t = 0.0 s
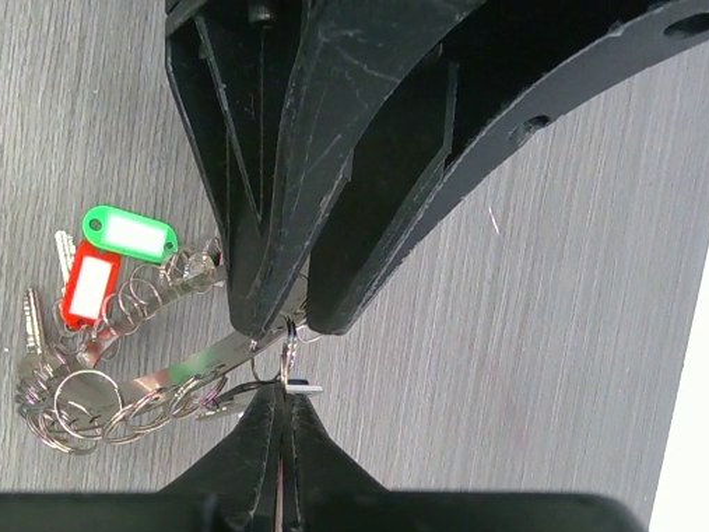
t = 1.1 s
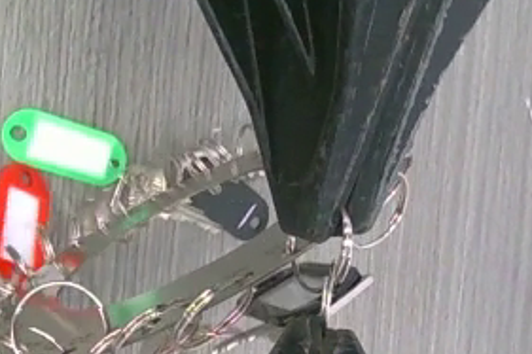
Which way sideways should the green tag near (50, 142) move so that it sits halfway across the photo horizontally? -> right
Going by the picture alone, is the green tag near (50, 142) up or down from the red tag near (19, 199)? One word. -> up
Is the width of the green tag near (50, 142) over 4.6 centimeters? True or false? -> false
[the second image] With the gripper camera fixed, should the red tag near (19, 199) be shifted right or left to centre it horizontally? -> right
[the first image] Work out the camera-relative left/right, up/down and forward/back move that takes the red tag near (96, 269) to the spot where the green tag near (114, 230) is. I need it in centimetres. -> right: 1.0 centimeters; up: 1.9 centimeters; back: 0.2 centimeters
